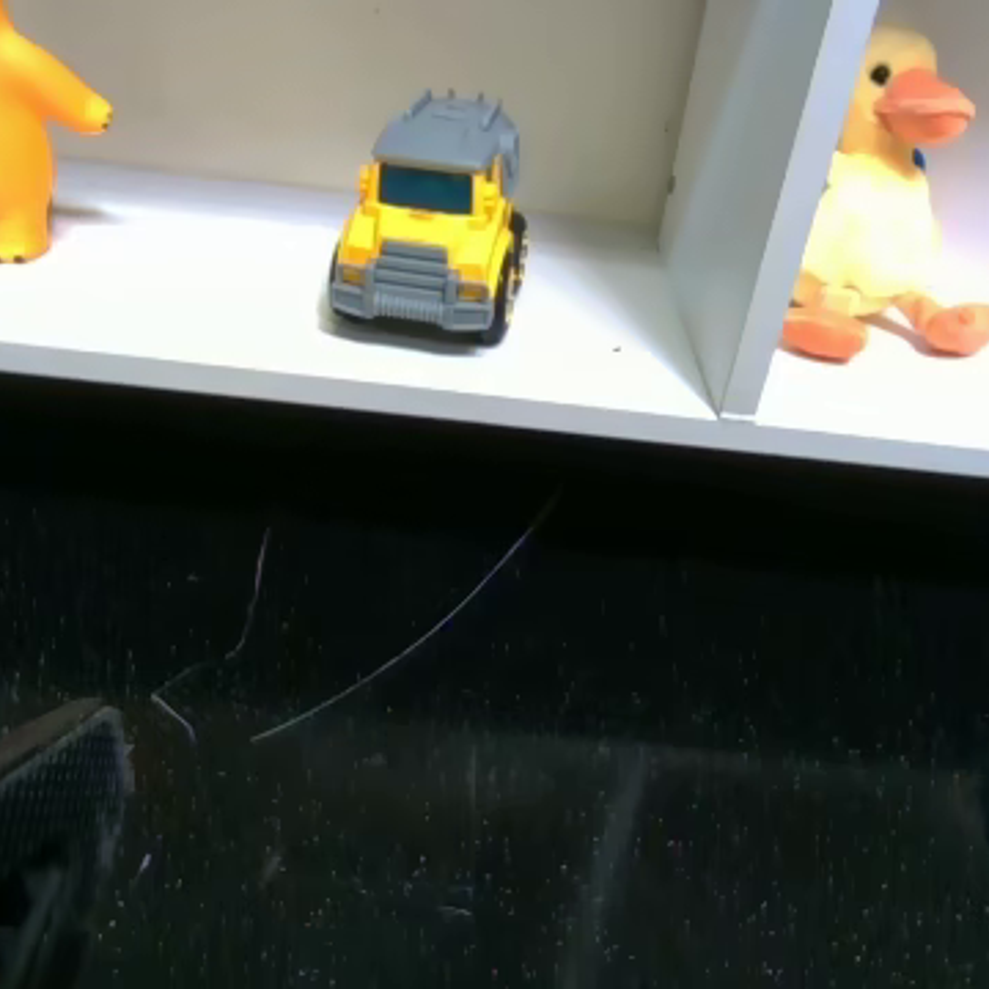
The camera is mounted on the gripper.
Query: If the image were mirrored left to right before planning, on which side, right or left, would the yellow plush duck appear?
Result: left
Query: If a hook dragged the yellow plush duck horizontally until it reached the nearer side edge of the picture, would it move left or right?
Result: right
